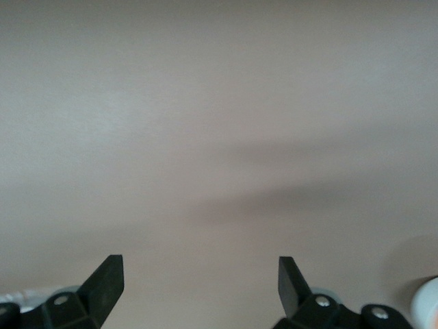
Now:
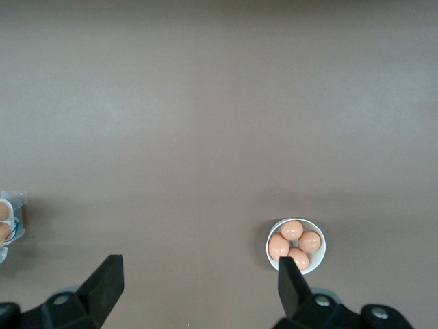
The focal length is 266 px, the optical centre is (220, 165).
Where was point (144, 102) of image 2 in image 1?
[227, 137]
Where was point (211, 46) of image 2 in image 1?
[322, 40]
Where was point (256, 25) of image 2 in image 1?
[390, 0]
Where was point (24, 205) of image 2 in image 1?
hidden
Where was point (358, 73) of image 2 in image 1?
out of view
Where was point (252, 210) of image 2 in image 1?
[392, 269]
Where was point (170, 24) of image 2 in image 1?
[257, 12]
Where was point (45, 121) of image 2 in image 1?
[78, 183]
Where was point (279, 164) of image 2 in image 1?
[429, 203]
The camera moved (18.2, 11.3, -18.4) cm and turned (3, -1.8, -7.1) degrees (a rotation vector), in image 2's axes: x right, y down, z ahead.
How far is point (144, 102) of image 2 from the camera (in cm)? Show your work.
Match in image 1: (227, 137)
Lens distortion: small
Corrected for the turn = (227, 137) rotated by (-3, 1.8, 7.1) degrees = (238, 153)
Shift in x = 238 − 144 = 94 px
Pixels from centre = 238 − 220 = 18 px
Depth = (focal length × move right − pixels from centre × move ahead) ÷ shift = (266 × 18.2 − 18 × (-18.4)) ÷ 94 = (4841.2 − (-331.2)) ÷ 94 = 5172.4 ÷ 94 = 55.0 cm
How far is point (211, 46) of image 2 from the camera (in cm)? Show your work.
Match in image 1: (322, 40)
Lens distortion: small
Corrected for the turn = (322, 40) rotated by (-3, 1.8, 7.1) degrees = (343, 69)
Shift in x = 343 − 211 = 132 px
Pixels from centre = 343 − 220 = 123 px
Depth = (focal length × move right − pixels from centre × move ahead) ÷ shift = (266 × 18.2 − 123 × (-18.4)) ÷ 132 = (4841.2 − (-2263.2)) ÷ 132 = 7104.4 ÷ 132 = 53.8 cm
